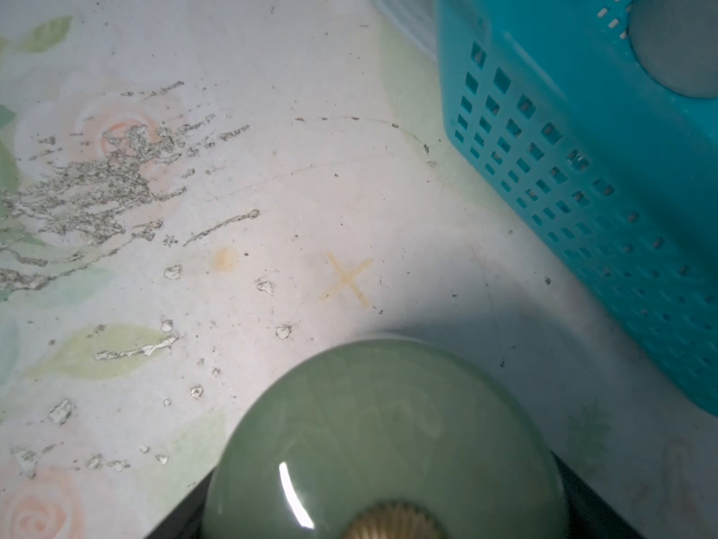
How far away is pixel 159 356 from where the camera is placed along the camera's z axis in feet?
0.504

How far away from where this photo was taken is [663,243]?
82mm

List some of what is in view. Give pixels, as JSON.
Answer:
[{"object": "tea canister", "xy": [382, 434]}]

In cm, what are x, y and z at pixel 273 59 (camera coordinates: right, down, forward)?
(-4.9, -11.2, 17.9)

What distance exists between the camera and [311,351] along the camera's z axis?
15.2 centimetres

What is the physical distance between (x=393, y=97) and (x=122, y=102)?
0.491 feet

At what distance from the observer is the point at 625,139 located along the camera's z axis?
2.90 inches

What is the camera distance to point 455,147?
168mm

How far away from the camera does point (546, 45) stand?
2.95 inches

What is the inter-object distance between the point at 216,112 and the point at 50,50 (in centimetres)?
9.8

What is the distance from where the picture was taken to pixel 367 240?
16.0 cm

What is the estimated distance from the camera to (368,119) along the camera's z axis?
0.172m

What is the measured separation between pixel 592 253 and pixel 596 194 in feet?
0.113

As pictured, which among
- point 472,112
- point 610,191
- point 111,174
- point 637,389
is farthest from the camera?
point 111,174

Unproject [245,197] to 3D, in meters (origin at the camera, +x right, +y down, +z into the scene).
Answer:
(-0.060, -0.035, 0.165)

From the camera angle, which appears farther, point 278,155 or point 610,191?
point 278,155

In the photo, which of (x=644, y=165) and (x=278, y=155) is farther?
(x=278, y=155)

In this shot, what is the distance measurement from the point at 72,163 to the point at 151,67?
2.56 inches
